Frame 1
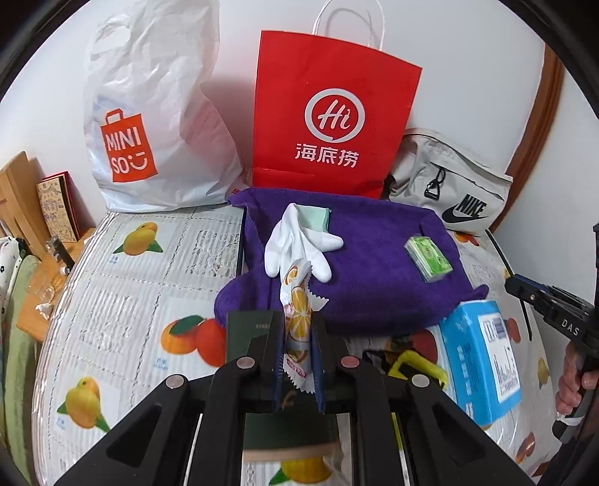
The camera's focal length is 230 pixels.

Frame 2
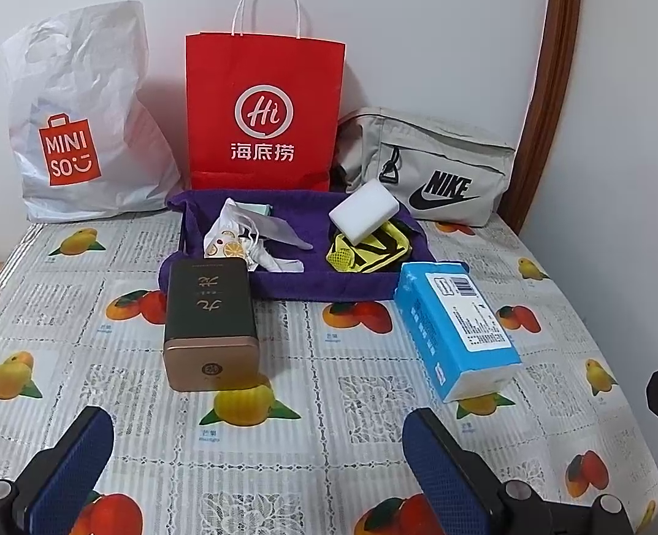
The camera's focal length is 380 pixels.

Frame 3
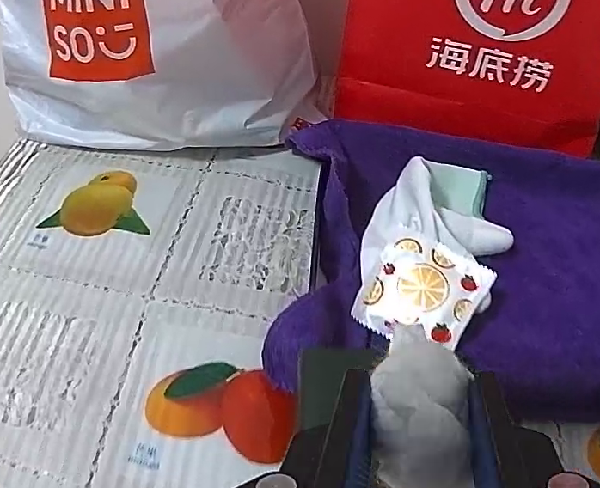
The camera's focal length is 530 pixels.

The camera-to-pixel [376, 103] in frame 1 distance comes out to 254 mm.
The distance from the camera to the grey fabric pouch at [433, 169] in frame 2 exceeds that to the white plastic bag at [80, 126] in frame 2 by 231 mm.
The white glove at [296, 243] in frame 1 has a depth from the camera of 259 mm.
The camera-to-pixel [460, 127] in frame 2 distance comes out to 666 mm.
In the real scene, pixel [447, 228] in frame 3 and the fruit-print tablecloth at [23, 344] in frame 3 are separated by 265 mm, point to point.
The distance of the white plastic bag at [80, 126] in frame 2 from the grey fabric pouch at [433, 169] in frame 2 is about 540 mm.
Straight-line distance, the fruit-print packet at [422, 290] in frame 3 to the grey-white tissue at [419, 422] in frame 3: 185 mm.
